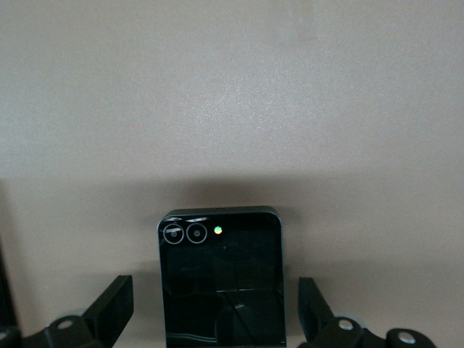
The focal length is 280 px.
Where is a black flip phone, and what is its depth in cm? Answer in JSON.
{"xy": [220, 279], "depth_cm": 15.6}
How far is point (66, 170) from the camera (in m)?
0.173
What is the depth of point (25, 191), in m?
0.175
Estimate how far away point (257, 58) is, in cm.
16.3
